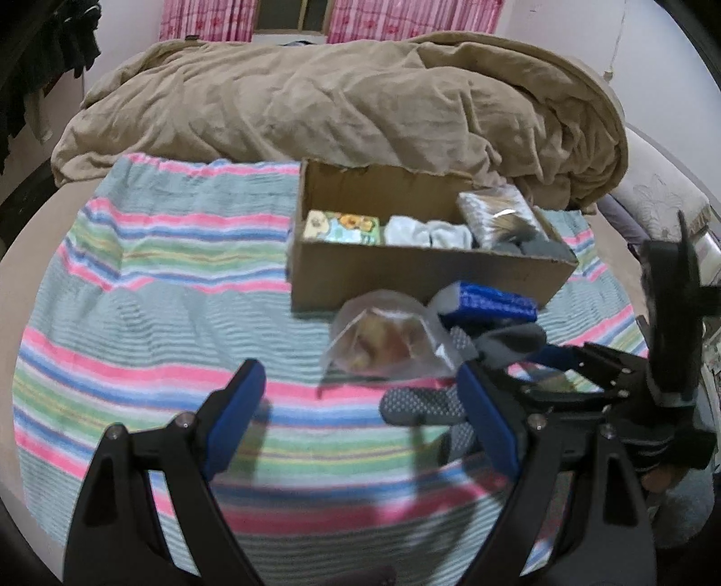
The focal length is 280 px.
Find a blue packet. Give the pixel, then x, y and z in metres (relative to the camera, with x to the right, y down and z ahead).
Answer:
(489, 304), at (0.082, 0.008, 0.161)

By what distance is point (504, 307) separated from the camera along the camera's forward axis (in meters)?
0.16

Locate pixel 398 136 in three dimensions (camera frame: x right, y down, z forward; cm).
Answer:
(5.4, -21.2, 33.4)

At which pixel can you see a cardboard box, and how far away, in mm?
(419,275), 179 mm

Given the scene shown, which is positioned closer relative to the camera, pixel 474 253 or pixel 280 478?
pixel 280 478

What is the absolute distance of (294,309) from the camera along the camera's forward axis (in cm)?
19.7

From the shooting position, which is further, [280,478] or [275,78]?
[275,78]

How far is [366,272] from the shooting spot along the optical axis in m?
0.17

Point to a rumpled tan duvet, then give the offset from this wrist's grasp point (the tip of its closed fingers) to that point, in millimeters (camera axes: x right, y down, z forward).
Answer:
(343, 104), offset (-22, -297, 192)

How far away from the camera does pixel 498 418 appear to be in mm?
75

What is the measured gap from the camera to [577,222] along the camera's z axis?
0.39 meters

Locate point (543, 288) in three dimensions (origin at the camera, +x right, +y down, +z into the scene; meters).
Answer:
(0.171, -0.003, 0.216)

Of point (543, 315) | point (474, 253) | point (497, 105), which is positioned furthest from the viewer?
point (497, 105)

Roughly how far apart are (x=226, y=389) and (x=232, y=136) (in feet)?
1.19

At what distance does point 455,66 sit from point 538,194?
303mm

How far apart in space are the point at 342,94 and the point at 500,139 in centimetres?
26.1

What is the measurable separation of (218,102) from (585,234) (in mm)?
664

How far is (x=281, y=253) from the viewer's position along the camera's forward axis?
246mm

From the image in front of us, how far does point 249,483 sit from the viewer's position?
10.8 cm

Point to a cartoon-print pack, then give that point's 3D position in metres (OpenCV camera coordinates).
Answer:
(343, 228), at (-0.013, -0.052, 0.222)

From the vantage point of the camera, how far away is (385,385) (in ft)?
0.56

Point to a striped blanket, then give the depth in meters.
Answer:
[148, 311], 0.162 meters

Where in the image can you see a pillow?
[663, 203]
